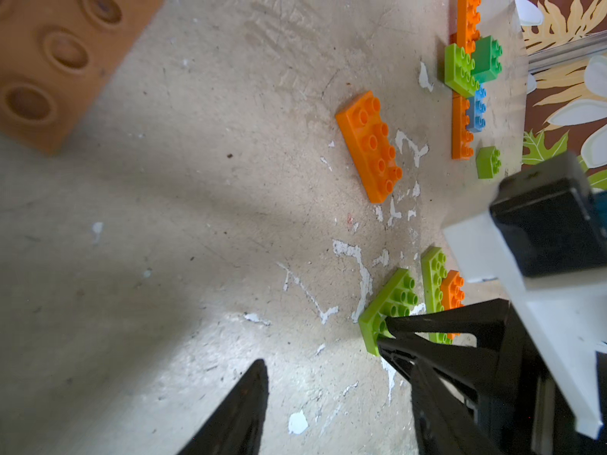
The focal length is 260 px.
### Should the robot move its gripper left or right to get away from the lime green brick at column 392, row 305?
Left.

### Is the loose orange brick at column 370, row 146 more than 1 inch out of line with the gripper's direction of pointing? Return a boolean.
True

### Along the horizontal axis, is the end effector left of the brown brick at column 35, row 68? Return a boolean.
False

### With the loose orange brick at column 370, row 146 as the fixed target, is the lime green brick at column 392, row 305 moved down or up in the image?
Up.

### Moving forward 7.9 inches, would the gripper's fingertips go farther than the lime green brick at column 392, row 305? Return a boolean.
True

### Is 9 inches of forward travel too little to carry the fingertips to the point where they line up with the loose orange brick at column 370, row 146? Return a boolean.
False

